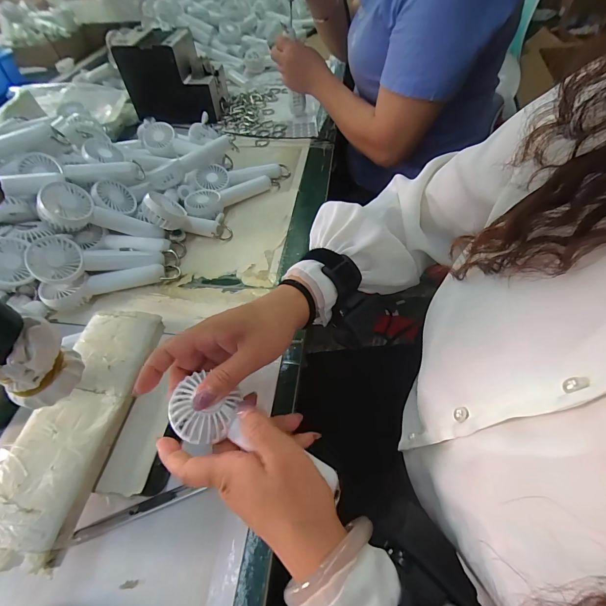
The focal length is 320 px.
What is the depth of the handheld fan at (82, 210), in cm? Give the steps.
Edge pixels: (50, 183), (160, 238)
Actual span ≈ 17.1 cm
Span in the image = √((160 − 50)² + (238 − 183)²) = 123 px
Distance = focal length × actual span ÷ span in the image = 320 × 17.1 ÷ 123 = 44.5 cm
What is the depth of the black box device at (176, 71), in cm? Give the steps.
Edge pixels: (120, 76), (225, 76)
Actual span ≈ 22.8 cm
Span in the image = 225 − 120 = 105 px
Distance = focal length × actual span ÷ span in the image = 320 × 22.8 ÷ 105 = 69.5 cm
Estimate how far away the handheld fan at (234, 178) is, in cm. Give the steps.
Edge pixels: (190, 176), (290, 175)
Actual span ≈ 17.6 cm
Span in the image = √((290 − 190)² + (176 − 175)²) = 100 px
Distance = focal length × actual span ÷ span in the image = 320 × 17.6 ÷ 100 = 56.3 cm
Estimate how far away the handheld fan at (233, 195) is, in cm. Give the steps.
Edge pixels: (184, 207), (271, 187)
Actual span ≈ 14.8 cm
Span in the image = √((271 − 184)² + (207 − 187)²) = 89 px
Distance = focal length × actual span ÷ span in the image = 320 × 14.8 ÷ 89 = 53.2 cm
